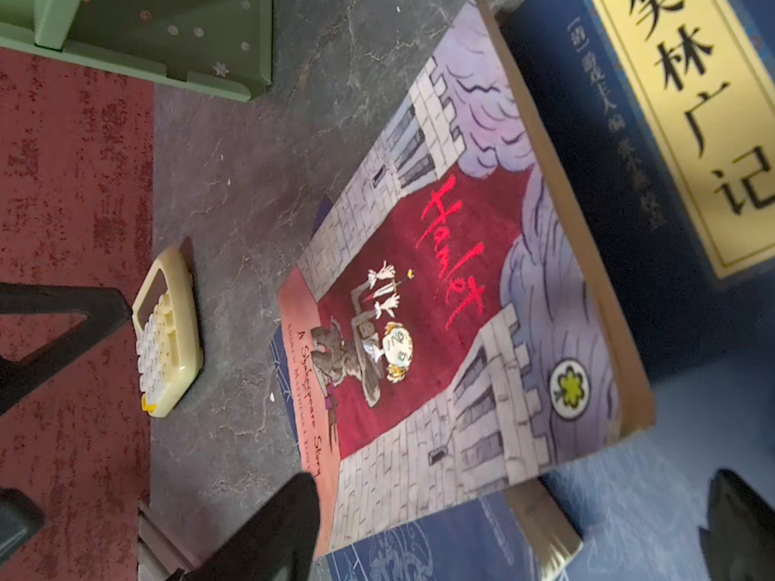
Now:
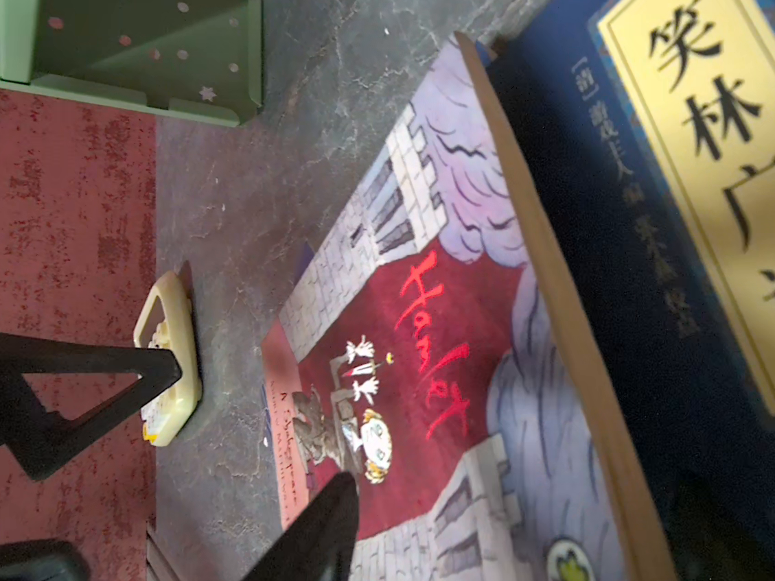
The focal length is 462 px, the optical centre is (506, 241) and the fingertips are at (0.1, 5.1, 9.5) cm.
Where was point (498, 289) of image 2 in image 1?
[510, 192]
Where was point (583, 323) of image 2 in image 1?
[575, 204]
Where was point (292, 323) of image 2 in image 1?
[312, 266]
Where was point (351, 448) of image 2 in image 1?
[372, 361]
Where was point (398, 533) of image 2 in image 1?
[419, 414]
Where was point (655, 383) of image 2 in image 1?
[632, 269]
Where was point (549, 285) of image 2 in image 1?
[552, 178]
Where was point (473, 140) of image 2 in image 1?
[489, 78]
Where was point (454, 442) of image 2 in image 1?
[470, 323]
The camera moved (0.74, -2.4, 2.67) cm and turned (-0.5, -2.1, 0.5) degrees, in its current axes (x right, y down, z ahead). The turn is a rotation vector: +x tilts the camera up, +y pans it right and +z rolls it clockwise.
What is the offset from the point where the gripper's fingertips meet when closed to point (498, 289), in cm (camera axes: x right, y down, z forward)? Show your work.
Match in image 1: (510, 192)
Lens distortion: small
Corrected for the turn = (510, 192) rotated by (0.5, 2.1, -0.5) degrees = (527, 188)
Parallax in y = 188 - 289 = -101 px
Pixels from centre = 188 - 241 = -53 px
Depth = (focal length · move down - pixels from centre · move ahead) / parallax = (462 · (-2.4) - (-53) · 2.67) / (-101) = (-1108.8 - (-141.51)) / (-101) = -967.29 / (-101) = 9.6 cm
Right of the camera = (x - centre x) · depth / focal length = (498 - 506) · 9.6 / 462 = -0.2 cm
Down from the camera = (y - centre y) · depth / focal length = (289 - 241) · 9.6 / 462 = 1.0 cm
From the fingertips = (right, down, depth) - fingertips = (-0.2, 1.0, 9.6) - (0.1, 5.1, 9.5) = (-0.3, -4.1, 0.1) cm
Between the fingers? no
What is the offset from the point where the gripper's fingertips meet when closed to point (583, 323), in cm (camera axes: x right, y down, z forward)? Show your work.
Match in image 1: (575, 204)
Lens distortion: small
Corrected for the turn = (575, 204) rotated by (0.5, 2.1, -0.5) degrees = (592, 199)
Parallax in y = 199 - 323 = -124 px
Pixels from centre = 199 - 241 = -42 px
Depth = (focal length · move down - pixels from centre · move ahead) / parallax = (462 · (-2.4) - (-42) · 2.67) / (-124) = (-1108.8 - (-112.14)) / (-124) = -996.66 / (-124) = 8.0 cm
Right of the camera = (x - centre x) · depth / focal length = (583 - 506) · 8.0 / 462 = 1.3 cm
Down from the camera = (y - centre y) · depth / focal length = (323 - 241) · 8.0 / 462 = 1.4 cm
From the fingertips = (right, down, depth) - fingertips = (1.3, 1.4, 8.0) - (0.1, 5.1, 9.5) = (1.2, -3.7, -1.5) cm
Between the fingers? no
